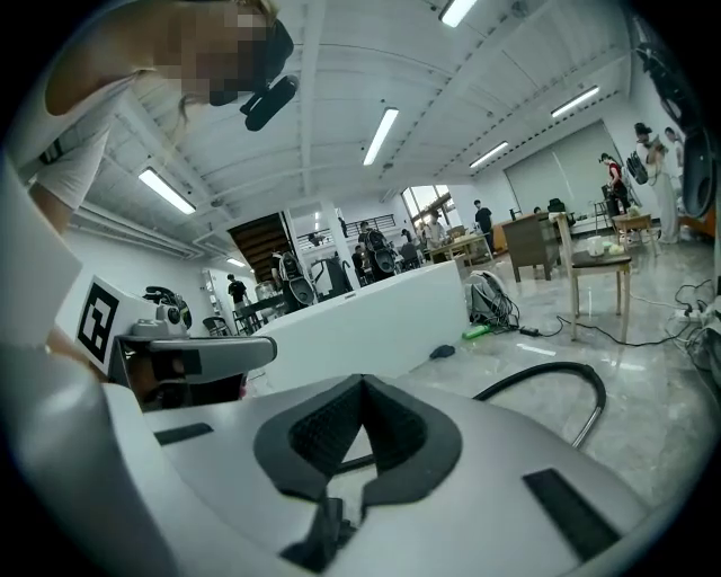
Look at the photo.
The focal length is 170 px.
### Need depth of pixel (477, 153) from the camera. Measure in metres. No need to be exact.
3.28 m.

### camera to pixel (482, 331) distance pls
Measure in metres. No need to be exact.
1.08 m.

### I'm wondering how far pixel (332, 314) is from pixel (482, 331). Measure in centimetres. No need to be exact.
108 cm.

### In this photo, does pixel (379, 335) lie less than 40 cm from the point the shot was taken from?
No.

